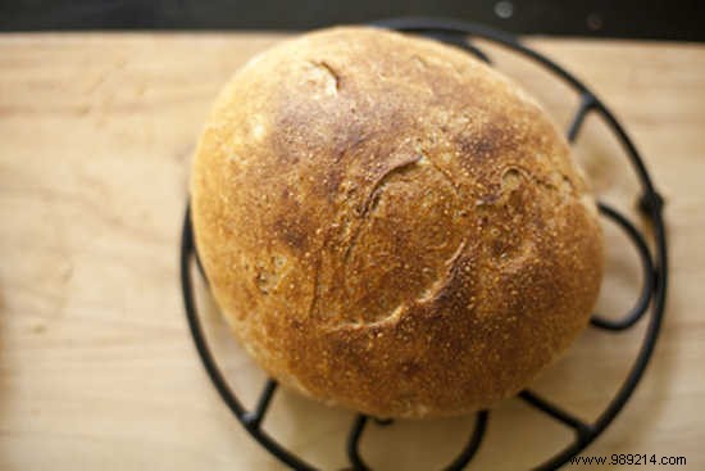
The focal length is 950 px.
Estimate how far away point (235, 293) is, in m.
0.456
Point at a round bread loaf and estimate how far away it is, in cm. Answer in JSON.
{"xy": [391, 223], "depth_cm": 42.6}
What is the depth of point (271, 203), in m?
0.437
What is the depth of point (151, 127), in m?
0.558
